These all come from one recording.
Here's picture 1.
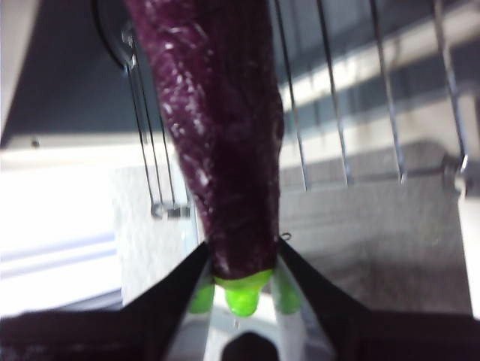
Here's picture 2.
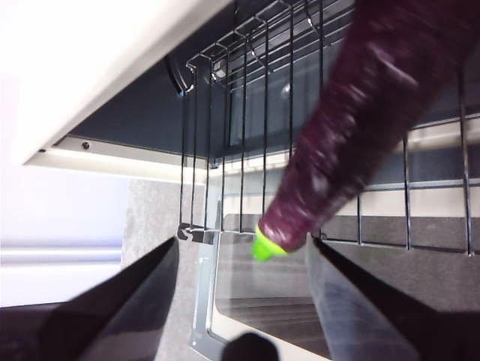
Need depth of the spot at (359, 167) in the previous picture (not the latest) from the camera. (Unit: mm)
222mm.
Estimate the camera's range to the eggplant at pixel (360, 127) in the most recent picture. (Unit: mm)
Its depth is about 132mm.
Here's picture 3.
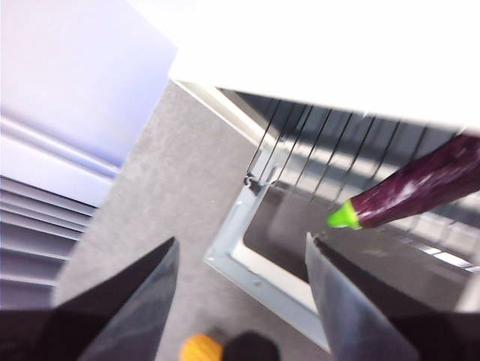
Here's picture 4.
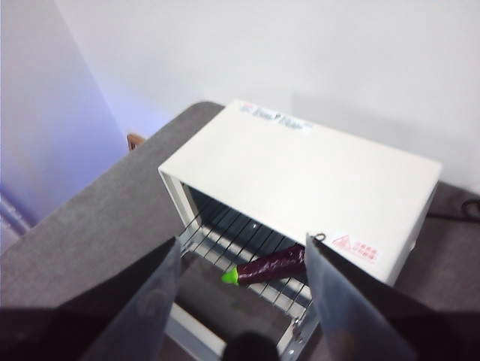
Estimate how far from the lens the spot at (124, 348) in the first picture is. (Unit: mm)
Its depth is about 53mm.
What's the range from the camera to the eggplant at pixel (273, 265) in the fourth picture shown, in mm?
That's 483mm.
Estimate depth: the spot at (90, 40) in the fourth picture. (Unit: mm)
I'd say 1116mm.
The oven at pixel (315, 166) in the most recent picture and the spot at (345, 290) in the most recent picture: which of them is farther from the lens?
The more distant is the oven at pixel (315, 166) in the most recent picture.
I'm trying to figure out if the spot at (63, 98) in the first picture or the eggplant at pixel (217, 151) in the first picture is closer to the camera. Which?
The eggplant at pixel (217, 151) in the first picture, I think.
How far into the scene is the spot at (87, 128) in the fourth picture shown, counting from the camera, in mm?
1376mm from the camera.
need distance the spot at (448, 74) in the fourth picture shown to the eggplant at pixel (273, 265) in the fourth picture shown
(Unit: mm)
Approximately 399mm.
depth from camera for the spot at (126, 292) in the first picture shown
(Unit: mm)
Looks like 624mm.
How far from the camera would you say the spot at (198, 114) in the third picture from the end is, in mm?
That's 337mm.
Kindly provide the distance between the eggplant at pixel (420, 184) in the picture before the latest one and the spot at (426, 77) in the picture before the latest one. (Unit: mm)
Approximately 97mm.
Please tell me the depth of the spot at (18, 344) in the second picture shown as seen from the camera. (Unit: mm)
It's about 52mm away.
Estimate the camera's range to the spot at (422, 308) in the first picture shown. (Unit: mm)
199mm.
